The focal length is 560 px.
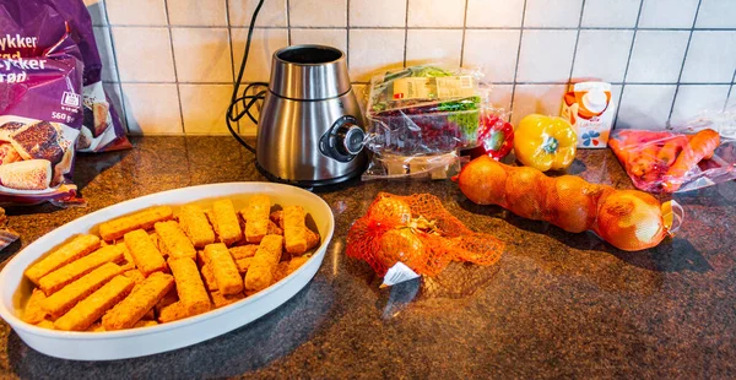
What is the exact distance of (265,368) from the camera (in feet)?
2.05

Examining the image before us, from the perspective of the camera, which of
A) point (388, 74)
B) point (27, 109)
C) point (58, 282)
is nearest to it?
point (58, 282)

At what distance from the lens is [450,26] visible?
41.3 inches

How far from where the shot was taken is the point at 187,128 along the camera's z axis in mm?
1149

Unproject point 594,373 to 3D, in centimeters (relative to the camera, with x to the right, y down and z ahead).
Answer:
(25, 21, 63)

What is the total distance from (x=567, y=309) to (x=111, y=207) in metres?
0.65

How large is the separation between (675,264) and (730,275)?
0.07 meters

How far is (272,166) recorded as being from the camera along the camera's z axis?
963 millimetres

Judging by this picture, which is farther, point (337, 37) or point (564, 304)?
point (337, 37)

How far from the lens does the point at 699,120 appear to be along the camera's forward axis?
111 centimetres

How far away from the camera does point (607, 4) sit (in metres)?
1.04

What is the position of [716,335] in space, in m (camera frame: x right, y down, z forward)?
(0.42, 0.18, 0.68)

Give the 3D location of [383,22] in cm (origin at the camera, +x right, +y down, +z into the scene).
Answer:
(3, -31, 104)

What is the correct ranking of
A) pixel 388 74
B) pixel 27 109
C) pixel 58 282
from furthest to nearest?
pixel 388 74
pixel 27 109
pixel 58 282

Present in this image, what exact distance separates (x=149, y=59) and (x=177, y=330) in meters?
0.64

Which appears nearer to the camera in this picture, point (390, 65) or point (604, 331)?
point (604, 331)

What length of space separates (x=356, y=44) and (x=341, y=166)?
0.26 metres

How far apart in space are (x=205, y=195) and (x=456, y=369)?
1.54 ft

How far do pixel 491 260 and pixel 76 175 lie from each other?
0.73m

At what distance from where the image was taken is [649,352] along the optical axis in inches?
25.8

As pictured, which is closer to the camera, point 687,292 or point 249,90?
point 687,292

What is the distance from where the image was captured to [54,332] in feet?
1.90

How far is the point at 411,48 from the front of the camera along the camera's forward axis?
42.3 inches
